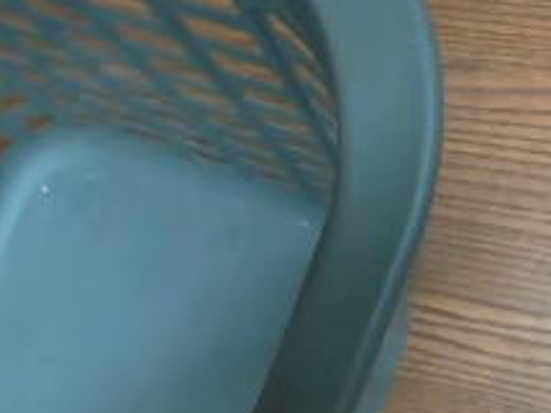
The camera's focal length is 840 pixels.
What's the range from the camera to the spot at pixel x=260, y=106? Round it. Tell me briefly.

In camera coordinates, the spot at pixel x=260, y=106 has a depth of 29cm.

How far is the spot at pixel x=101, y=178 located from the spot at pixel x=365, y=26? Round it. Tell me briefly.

The spot at pixel x=101, y=178 and the spot at pixel x=365, y=26 are 34cm apart.

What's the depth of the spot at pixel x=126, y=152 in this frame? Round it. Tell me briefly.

The distance from the camera to the spot at pixel x=126, y=152 is 46cm.

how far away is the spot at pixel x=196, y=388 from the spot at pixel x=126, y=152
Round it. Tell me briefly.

As the crow flies, the spot at pixel x=126, y=152 to the spot at pixel x=196, y=388 is 13cm.

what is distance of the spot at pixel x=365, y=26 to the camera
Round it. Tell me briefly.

The z-distance from the camera to the spot at pixel x=365, y=26 is 14cm.

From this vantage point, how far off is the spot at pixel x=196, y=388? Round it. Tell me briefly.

The distance from the camera to the spot at pixel x=196, y=388 is 43cm.

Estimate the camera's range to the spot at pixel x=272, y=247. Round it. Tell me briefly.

The spot at pixel x=272, y=247 sits 43cm from the camera.

